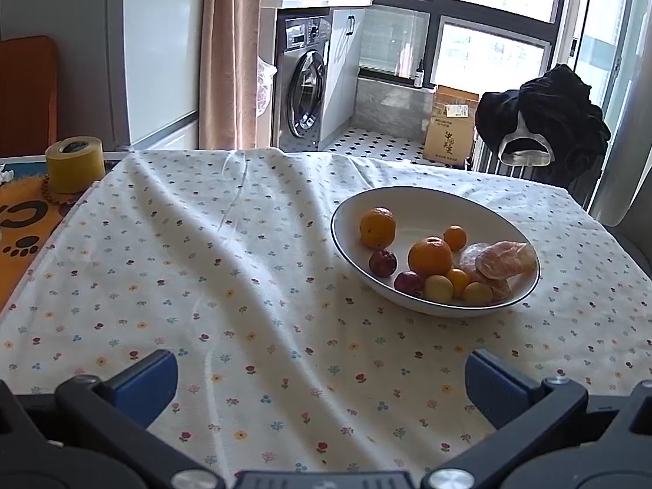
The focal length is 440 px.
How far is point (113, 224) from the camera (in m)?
0.44
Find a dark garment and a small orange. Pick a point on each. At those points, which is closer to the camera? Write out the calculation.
Dark garment: at (555, 107), depth ~ 116.4 cm
Small orange: at (379, 227), depth ~ 42.3 cm
Comparison: 42.3 < 116.4
Closer: small orange
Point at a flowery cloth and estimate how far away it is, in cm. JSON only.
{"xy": [208, 256], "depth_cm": 40.0}
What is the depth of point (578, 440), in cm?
7.8
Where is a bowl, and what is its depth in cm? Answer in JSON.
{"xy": [424, 214], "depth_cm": 48.4}
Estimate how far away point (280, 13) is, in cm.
155.0
